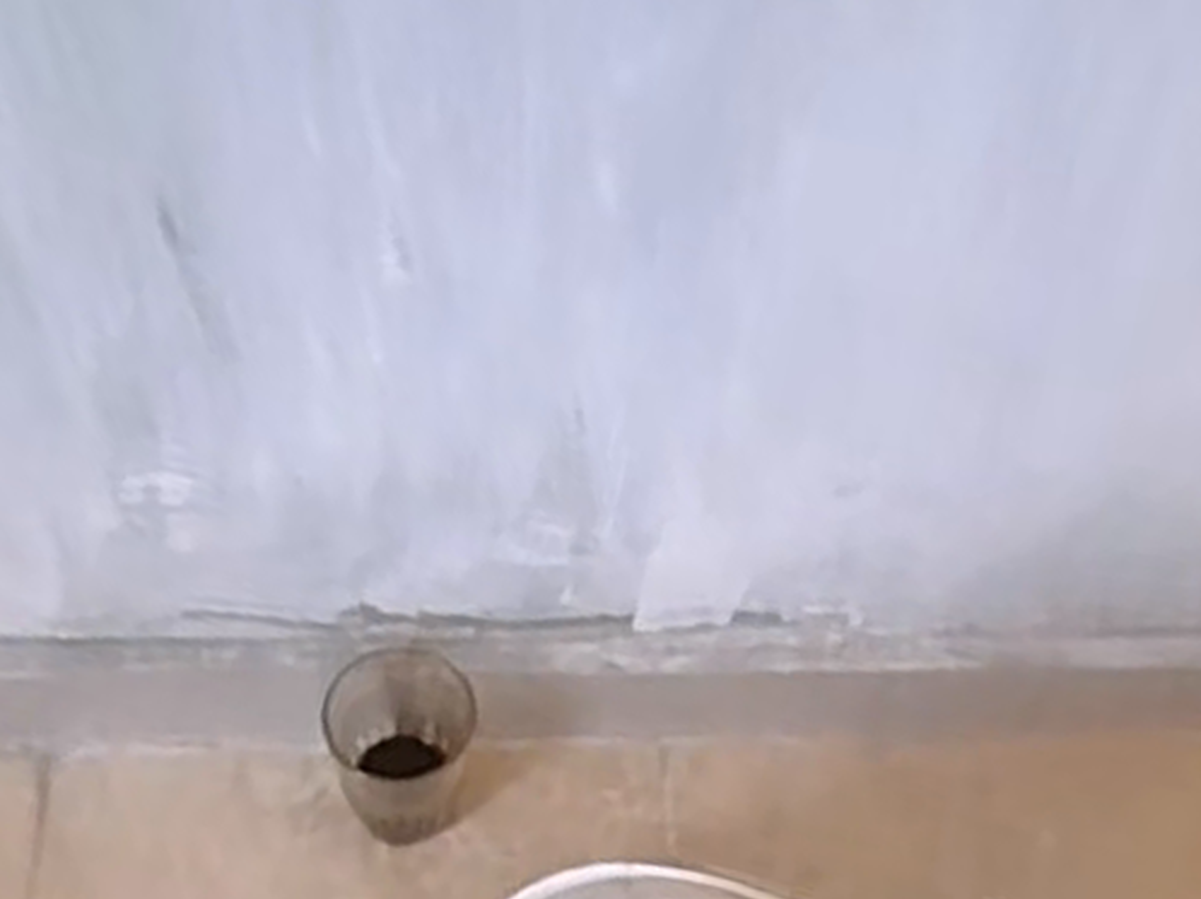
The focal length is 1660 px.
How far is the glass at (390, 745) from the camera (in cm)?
76.6
